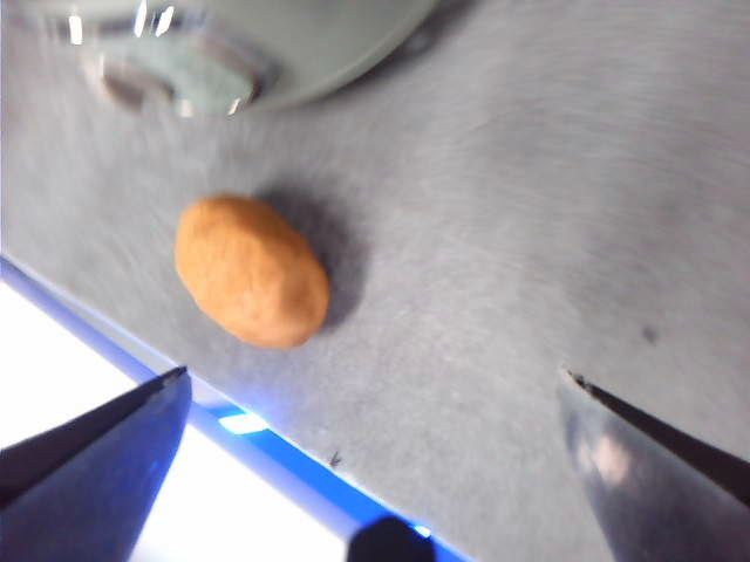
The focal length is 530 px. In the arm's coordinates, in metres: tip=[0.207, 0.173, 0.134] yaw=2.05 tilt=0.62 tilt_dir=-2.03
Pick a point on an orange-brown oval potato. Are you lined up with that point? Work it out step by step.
Orange-brown oval potato: pixel (251, 272)
Spot straight below the gripper: (486, 364)
Error right in the image ≈ -0.100 m
Error up in the image ≈ 0.042 m
Image right, in the arm's axes = (cos(yaw), sin(yaw)) = (cos(2.05), sin(2.05)) = (-0.461, 0.887)
Image up, in the arm's axes = (-sin(yaw), cos(yaw)) = (-0.887, -0.461)
Move = error right × image right + error up × image up = -0.100 × (-0.461, 0.887) + 0.042 × (-0.887, -0.461) = (0.009, -0.108) m
New position = tip + move = (0.207, 0.173) + (0.009, -0.108) = (0.216, 0.065) m
Length of the move = √(0.009² + (-0.108)²) = 0.108 m
Lined up (within 0.02 m)? 0.108 ≥ 0.02, so no
